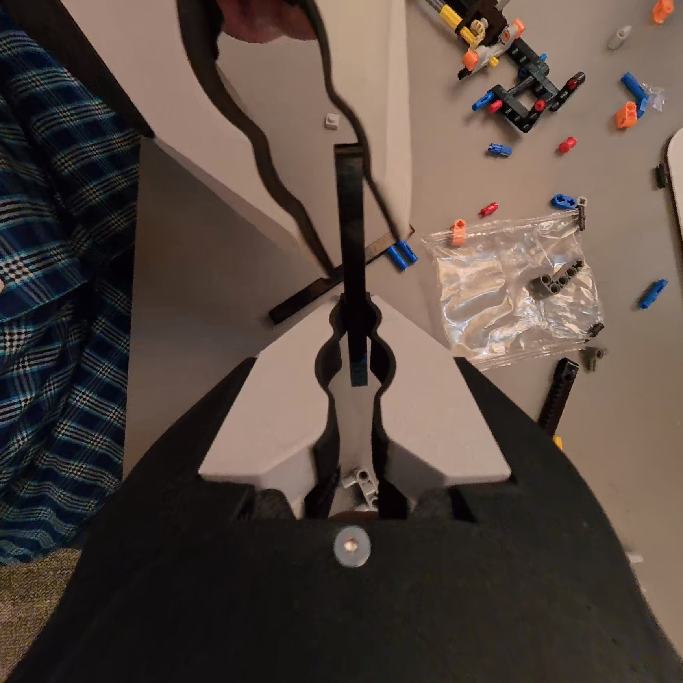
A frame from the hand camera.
### How far back from the lens is pixel (478, 115)? In m, please. Number only.
0.208

### Work out how far pixel (608, 117) is from the camera's viewpoint. In m, please. Number only.
0.210

### camera to pixel (488, 451) longer than camera to pixel (617, 149)?
no

### please estimate depth for pixel (592, 224)
In m, please. Number only.
0.203

### Is pixel (598, 94) at less than 0.1 metres from the camera?
no

